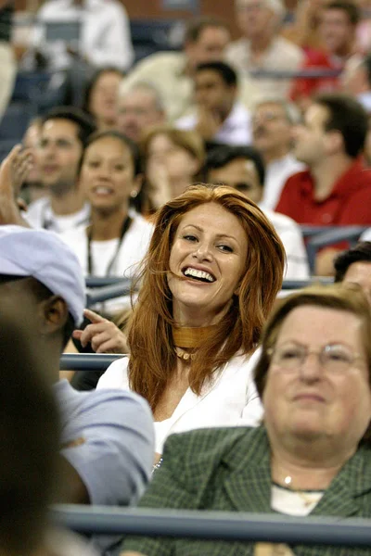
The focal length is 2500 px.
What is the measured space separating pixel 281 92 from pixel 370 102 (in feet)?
9.95

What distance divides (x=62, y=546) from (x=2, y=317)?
0.32 m

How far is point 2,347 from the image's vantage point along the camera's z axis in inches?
122

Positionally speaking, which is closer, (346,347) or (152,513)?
(152,513)

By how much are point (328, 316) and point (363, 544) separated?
1.11 meters

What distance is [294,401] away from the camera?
471cm

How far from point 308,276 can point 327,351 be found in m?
6.03

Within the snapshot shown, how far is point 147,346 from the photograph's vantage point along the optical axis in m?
6.51

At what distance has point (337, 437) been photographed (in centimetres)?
474

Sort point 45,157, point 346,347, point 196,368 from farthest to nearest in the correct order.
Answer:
point 45,157
point 196,368
point 346,347

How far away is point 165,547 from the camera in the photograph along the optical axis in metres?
4.75

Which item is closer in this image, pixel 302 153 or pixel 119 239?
pixel 119 239

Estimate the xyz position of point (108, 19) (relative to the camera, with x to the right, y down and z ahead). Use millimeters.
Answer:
(-622, -2100, 20297)

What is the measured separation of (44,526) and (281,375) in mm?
1907

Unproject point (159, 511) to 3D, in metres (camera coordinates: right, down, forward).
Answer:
(-0.04, 0.39, 4.20)

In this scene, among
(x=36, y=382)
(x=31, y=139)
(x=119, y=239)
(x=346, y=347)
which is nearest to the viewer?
(x=36, y=382)

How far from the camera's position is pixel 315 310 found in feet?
16.2

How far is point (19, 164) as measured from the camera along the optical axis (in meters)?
8.99

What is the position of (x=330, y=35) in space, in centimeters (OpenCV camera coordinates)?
(109, -182, 1872)

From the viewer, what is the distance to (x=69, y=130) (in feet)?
41.1

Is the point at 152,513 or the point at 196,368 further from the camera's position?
the point at 196,368

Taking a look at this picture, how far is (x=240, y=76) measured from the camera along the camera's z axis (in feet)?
58.7

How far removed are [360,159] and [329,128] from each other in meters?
0.30
